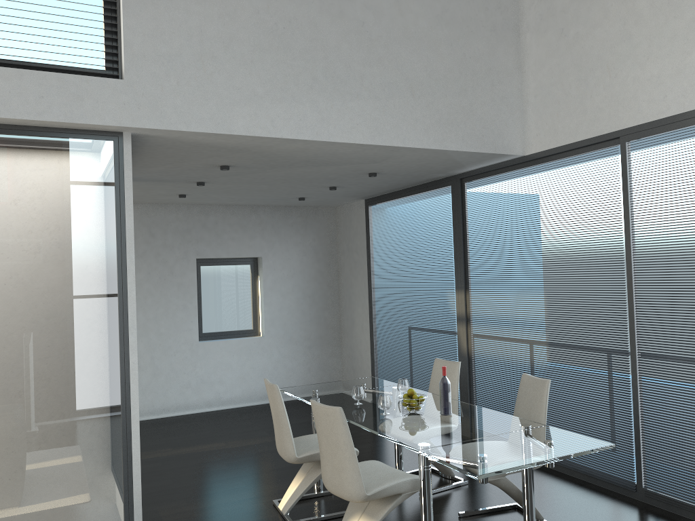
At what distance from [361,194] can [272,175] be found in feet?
6.11

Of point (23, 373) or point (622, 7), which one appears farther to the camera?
point (622, 7)

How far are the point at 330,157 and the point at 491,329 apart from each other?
2.28 meters

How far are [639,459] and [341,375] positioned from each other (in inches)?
193

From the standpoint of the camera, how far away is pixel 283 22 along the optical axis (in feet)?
14.2

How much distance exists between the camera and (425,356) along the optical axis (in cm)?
676

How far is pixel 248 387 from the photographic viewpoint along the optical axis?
8106mm

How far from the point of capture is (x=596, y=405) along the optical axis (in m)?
4.71

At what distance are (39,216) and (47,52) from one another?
1039mm

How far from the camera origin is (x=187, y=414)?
25.3 ft

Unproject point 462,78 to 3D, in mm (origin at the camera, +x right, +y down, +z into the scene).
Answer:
(960, -1521, 5024)

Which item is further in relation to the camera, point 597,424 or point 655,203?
point 597,424

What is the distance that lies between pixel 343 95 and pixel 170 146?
1.34 metres

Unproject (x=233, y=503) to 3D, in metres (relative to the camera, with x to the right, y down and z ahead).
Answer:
(-0.87, 1.85, 4.58)

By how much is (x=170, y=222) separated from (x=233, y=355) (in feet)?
6.37

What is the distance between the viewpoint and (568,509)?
13.9ft

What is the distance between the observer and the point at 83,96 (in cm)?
371

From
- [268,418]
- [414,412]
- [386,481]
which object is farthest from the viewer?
[268,418]

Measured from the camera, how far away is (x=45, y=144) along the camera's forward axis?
3.75 metres

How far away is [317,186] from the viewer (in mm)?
6653

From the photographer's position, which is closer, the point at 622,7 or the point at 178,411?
the point at 622,7

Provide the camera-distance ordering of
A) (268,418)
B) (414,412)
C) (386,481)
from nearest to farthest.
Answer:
(386,481)
(414,412)
(268,418)

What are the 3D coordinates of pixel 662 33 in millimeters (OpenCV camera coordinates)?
(2149, -1551, 4111)
